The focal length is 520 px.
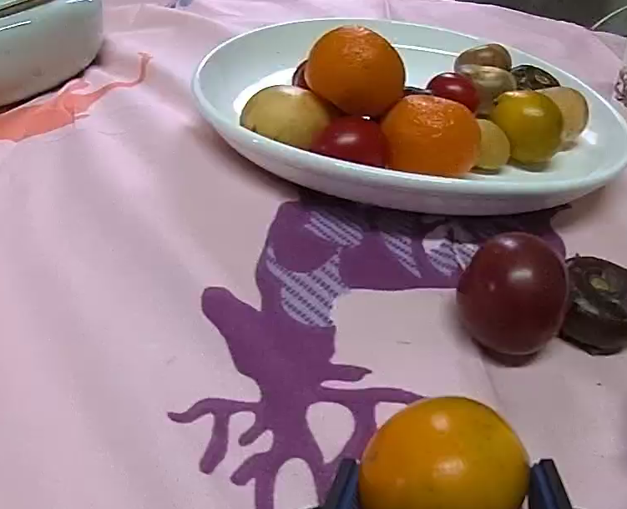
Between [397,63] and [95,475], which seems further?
[397,63]

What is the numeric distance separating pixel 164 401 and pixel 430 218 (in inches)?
5.39

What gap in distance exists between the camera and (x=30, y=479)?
12.8 cm

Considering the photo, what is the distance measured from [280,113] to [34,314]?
128 mm

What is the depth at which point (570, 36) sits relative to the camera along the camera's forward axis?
497 millimetres

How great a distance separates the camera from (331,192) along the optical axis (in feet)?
0.70

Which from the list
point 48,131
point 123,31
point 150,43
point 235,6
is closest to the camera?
point 48,131

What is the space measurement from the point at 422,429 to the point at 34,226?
0.20 meters

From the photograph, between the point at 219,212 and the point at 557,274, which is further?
the point at 219,212

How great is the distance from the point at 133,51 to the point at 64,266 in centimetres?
25.4

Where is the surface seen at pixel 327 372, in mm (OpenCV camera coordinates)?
(4, 37, 160)

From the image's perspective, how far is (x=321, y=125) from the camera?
218 mm

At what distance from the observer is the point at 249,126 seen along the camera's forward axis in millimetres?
222

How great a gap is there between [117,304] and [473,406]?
0.438ft

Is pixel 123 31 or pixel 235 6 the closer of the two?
pixel 123 31

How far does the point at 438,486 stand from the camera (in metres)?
0.09

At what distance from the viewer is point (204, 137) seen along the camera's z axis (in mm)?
268

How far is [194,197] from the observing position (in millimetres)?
228

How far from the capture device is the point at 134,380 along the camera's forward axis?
0.513 feet

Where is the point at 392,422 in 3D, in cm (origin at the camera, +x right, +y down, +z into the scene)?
(1.6, 3.6, 10.5)

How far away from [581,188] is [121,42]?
1.261 ft

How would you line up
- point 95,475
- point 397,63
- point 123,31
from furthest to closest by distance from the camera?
point 123,31 > point 397,63 > point 95,475

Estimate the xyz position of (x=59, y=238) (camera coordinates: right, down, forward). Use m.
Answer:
(-0.114, -0.011, 0.209)
